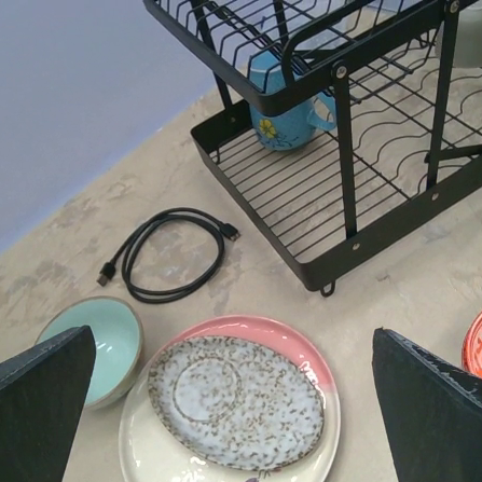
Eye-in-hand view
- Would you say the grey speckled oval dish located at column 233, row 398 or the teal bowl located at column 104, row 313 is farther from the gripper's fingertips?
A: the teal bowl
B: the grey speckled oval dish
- A
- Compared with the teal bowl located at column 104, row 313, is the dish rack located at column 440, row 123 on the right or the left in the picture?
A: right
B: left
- A
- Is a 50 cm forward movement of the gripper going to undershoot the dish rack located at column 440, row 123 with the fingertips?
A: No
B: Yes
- A
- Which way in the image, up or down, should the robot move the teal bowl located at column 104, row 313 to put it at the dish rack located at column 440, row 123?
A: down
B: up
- B
